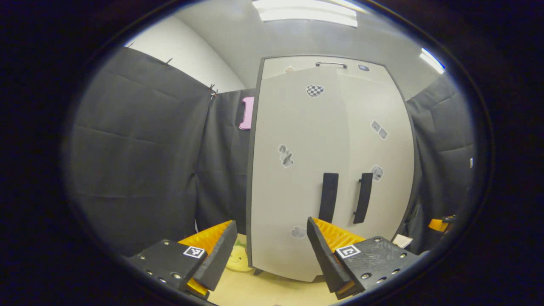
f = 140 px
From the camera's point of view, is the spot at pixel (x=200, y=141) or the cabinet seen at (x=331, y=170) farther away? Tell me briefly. That would be the spot at pixel (x=200, y=141).
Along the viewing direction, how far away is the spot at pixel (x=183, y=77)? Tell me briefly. I'd say 800mm.
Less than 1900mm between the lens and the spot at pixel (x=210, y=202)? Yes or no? Yes
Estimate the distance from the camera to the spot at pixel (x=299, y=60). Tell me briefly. Approximately 373mm.
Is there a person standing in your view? No, I can't see anyone in view.
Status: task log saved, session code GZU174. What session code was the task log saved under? The task log was saved under session code GZU174.
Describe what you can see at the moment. I see a pale cabinet with two dark handles and a few stickers on its front, with black curtains on either side and my two gripper fingers at the bottom.
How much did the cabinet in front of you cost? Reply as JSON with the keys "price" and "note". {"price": null, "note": "I can't tell what the cabinet cost from a photo."}
